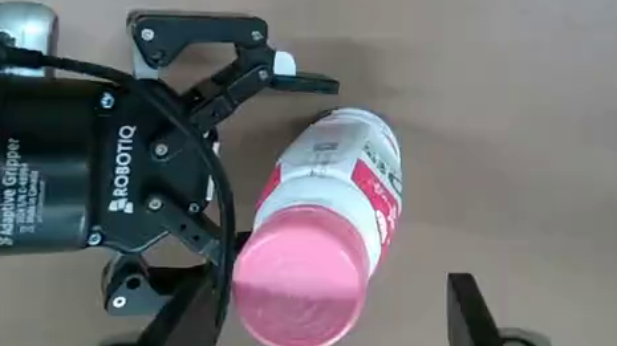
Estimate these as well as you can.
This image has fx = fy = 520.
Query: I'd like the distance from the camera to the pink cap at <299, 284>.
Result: Approx. 5.7 inches
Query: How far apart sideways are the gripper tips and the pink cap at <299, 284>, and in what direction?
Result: 0.4 inches left
